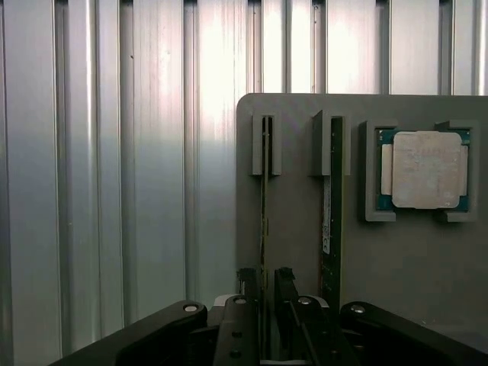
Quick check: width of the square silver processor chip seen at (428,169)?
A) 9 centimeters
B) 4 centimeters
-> B
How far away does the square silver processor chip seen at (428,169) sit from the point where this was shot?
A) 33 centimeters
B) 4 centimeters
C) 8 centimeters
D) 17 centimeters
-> D
